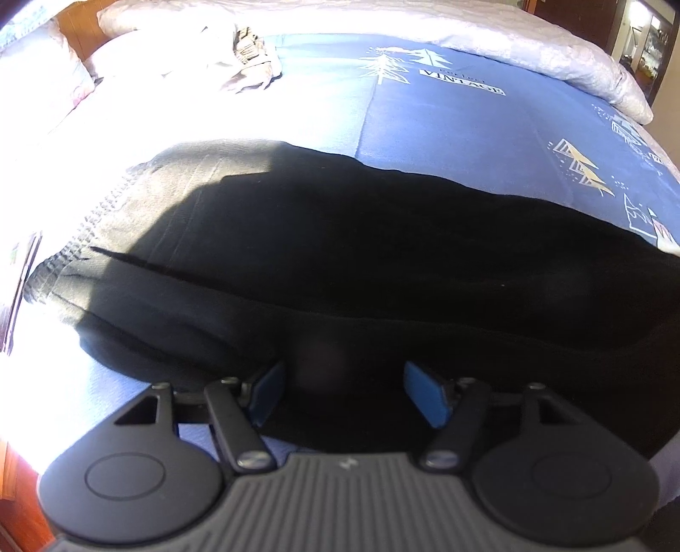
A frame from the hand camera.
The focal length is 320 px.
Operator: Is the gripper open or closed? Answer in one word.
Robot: Open
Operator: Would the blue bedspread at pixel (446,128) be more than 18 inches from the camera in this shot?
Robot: No
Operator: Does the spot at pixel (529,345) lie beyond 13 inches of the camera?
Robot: No
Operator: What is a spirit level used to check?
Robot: Whether a surface is level or plumb
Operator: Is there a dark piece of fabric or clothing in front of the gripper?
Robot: Yes, a large black piece of fabric is lying there.
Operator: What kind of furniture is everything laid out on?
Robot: A bed
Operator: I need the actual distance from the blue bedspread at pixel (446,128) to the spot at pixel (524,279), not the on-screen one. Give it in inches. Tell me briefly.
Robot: About 10.0 inches, straight-line.
